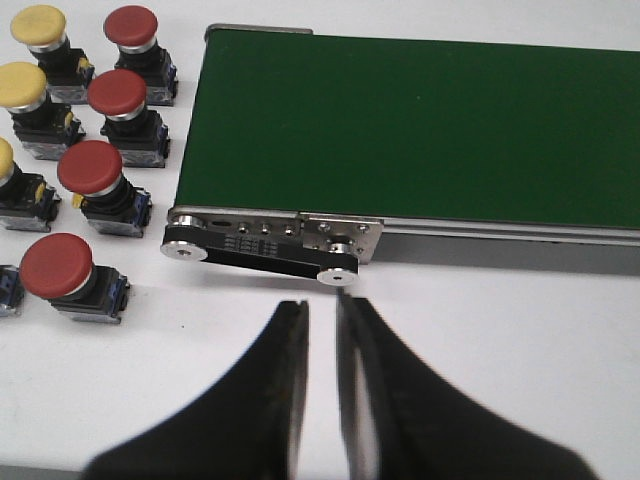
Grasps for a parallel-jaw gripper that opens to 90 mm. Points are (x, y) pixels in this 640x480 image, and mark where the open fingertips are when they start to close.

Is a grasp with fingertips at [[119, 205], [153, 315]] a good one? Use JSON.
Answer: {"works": false, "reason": "misses"}

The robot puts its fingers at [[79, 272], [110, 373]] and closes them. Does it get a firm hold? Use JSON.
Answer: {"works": false, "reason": "finger_hits_object"}

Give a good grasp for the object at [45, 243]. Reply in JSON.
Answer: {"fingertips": [[37, 321], [115, 245]]}

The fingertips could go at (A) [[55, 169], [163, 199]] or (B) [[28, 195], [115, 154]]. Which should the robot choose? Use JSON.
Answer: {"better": "A", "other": "blocked"}

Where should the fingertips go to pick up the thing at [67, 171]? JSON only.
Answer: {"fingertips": [[62, 211], [145, 163]]}

